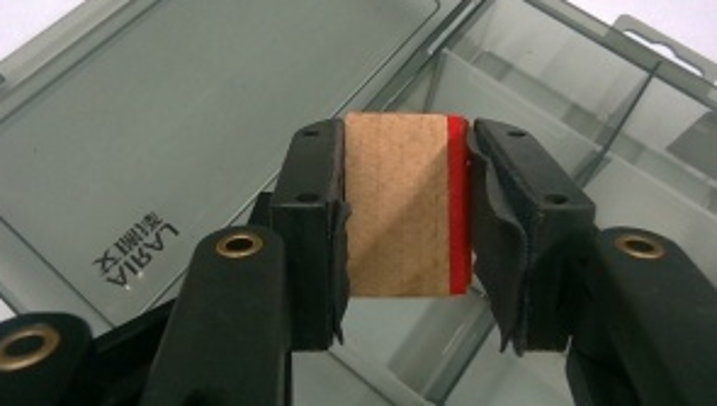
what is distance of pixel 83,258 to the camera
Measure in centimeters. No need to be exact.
18 cm
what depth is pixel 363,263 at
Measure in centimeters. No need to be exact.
10 cm
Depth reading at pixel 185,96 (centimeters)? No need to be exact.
21 cm
